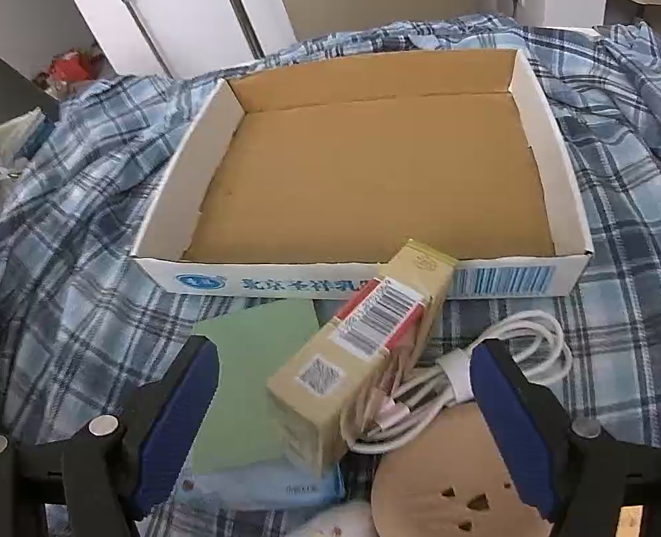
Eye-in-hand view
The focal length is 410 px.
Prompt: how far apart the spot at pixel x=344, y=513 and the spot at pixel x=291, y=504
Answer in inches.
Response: approx. 1.0 inches

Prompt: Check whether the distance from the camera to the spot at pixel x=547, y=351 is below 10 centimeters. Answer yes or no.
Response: no

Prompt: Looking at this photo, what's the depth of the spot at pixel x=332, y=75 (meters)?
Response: approx. 0.298 meters

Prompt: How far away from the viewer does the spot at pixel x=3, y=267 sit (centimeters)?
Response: approx. 28.6 centimeters

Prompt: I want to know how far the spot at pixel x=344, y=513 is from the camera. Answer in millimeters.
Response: approx. 149 millimeters

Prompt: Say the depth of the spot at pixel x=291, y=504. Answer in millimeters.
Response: approx. 160 millimeters

